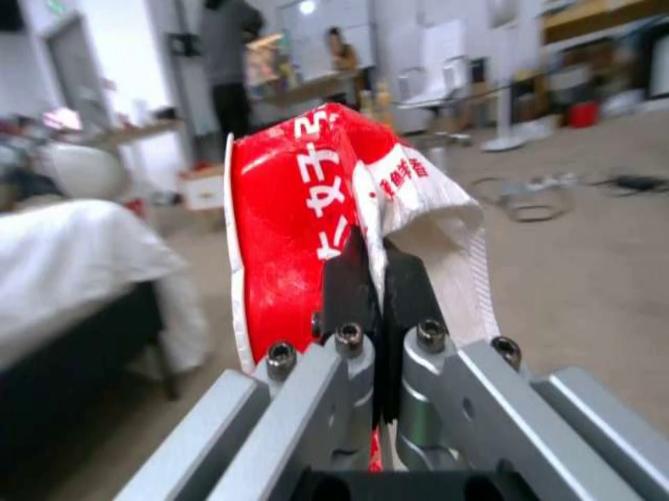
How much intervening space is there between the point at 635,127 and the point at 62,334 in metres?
3.360

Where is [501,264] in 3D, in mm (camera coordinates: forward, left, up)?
(1357, -657, -51)

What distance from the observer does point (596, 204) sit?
160.8 centimetres

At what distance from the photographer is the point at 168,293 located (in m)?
1.053

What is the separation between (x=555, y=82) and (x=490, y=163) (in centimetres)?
117.9

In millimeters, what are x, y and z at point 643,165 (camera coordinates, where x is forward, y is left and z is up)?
(1865, -1678, 335)

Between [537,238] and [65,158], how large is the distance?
3.210 meters

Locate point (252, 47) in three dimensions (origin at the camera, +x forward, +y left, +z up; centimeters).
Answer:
(336.6, 83.3, 149.0)

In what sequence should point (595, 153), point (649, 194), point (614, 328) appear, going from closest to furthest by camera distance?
1. point (614, 328)
2. point (649, 194)
3. point (595, 153)

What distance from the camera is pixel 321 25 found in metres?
4.703

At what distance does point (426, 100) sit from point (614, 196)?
1.733m

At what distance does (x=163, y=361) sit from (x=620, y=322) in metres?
1.349

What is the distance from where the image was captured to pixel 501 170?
7.783ft

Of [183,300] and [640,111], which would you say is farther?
[640,111]

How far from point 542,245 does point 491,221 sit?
32.4 cm

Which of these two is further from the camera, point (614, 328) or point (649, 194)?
point (649, 194)

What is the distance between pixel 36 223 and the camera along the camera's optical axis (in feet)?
2.566

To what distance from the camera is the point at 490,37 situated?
12.939ft

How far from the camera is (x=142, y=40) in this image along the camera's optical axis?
3.960m

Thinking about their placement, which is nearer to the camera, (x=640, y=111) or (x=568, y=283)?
(x=568, y=283)

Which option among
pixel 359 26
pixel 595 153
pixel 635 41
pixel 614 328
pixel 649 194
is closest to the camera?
pixel 614 328

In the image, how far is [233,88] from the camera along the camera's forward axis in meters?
2.982

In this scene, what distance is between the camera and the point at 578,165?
2109mm
